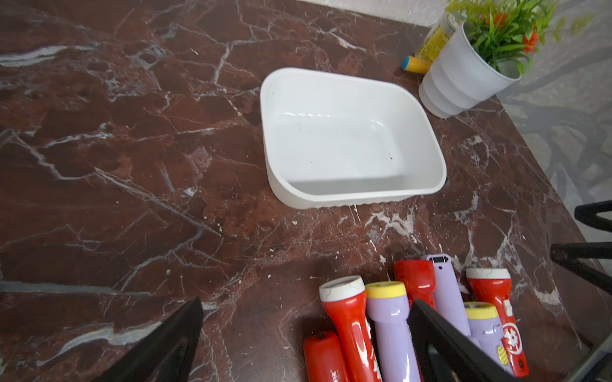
Prompt: Would rotating the camera to the right push the white flower pot at (x=462, y=81) further from the centre of view?
Response: no

Prompt: In a selfie-style mirrored version of this photo, is the red flashlight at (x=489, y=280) on the left side?
Response: yes

Prompt: If the white flower pot at (x=462, y=81) gets towed away from the middle of the image, which side goes last, right or left?
Response: left

Prompt: To move the red flashlight away from the middle of the image, do I slide it right or left?
Response: right

